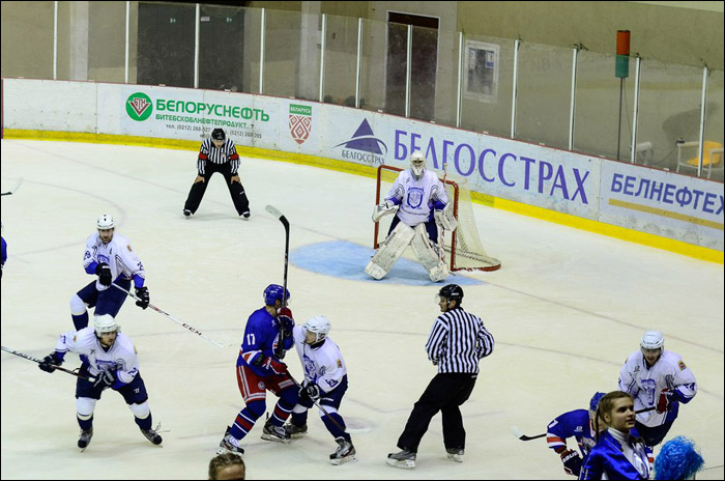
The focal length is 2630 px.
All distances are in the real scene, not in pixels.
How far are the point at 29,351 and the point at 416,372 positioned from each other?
3.04 metres

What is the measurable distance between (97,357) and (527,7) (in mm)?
23594

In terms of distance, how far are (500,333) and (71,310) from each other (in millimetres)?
4226

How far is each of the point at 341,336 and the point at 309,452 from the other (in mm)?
5464

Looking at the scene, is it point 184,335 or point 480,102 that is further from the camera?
point 480,102

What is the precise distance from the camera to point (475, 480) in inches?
595

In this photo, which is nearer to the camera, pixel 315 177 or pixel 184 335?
pixel 184 335

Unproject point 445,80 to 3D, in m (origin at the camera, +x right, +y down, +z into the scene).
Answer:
(1.10, -2.12, 34.81)

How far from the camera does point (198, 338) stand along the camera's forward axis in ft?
69.9

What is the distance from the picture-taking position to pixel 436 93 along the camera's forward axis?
34844 millimetres

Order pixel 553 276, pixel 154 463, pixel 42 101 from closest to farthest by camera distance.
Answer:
pixel 154 463
pixel 553 276
pixel 42 101

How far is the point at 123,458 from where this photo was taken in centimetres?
1566

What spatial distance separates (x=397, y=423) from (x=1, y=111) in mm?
21659

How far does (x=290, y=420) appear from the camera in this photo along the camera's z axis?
16.9 metres

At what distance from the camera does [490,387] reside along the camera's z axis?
63.5ft

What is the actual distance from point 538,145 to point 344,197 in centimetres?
297

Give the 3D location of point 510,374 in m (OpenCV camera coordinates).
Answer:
(1.12, 1.02, 19.97)

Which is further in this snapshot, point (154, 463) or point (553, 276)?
point (553, 276)

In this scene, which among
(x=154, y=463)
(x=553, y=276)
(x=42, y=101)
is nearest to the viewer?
(x=154, y=463)

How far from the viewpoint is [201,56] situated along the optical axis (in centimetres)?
3862

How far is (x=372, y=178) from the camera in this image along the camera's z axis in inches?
1410

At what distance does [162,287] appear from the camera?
2447 centimetres

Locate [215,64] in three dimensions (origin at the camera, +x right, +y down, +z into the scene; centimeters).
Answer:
(-215, -257, 3856)
